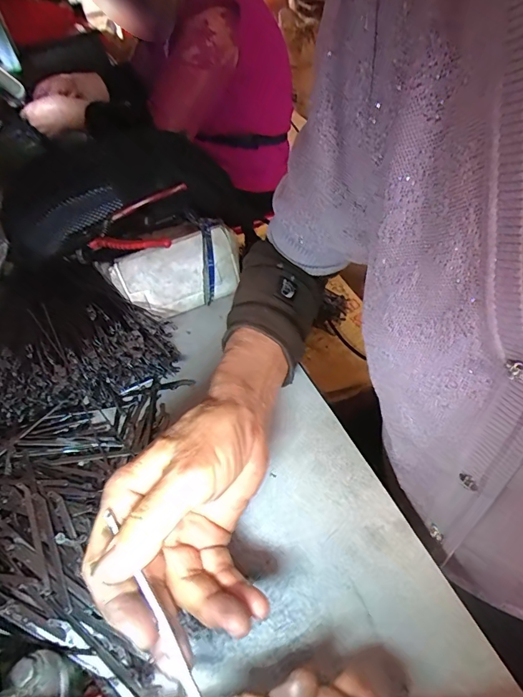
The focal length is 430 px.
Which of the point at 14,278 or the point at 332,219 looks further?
the point at 14,278

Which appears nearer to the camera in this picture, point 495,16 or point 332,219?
point 495,16

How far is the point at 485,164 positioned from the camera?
0.554ft

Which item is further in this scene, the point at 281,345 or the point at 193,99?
the point at 193,99

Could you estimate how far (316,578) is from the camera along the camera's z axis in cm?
27.0

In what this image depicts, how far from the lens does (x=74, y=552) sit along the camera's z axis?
0.923ft

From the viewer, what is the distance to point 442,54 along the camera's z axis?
176 mm

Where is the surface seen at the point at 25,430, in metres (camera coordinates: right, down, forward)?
(-0.192, 0.067, 0.353)

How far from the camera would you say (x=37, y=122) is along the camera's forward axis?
0.790m

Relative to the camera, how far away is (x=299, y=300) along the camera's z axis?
0.358 m

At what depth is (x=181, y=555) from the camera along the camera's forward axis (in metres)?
0.224

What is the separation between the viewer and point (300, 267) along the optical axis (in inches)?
14.34

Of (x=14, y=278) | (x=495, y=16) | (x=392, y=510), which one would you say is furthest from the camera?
(x=14, y=278)

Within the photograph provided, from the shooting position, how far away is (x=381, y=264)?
224 mm

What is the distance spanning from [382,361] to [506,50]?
0.143m

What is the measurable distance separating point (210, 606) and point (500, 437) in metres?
0.156

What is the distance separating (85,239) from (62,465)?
0.253m

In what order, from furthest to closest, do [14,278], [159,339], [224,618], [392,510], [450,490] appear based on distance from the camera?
[14,278] → [159,339] → [392,510] → [450,490] → [224,618]

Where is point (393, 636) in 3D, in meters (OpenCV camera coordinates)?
(0.074, 0.162, 0.243)

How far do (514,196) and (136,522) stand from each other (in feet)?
0.678

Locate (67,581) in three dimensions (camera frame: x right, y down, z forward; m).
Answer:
(-0.121, 0.145, 0.269)

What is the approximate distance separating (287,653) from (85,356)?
0.883 feet

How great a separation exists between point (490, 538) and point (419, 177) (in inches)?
7.77
